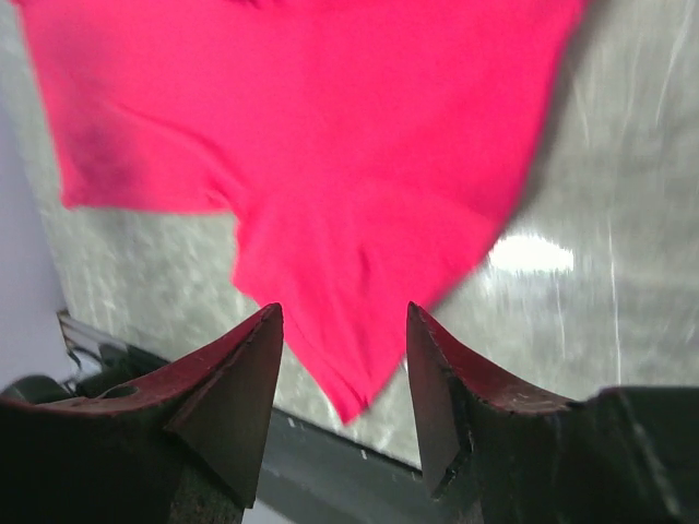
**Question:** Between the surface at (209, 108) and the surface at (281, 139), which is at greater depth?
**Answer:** surface at (209, 108)

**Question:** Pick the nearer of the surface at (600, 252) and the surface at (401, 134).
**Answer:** surface at (600, 252)

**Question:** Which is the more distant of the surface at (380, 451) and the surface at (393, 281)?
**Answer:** surface at (380, 451)

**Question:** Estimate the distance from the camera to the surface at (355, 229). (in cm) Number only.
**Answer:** 26

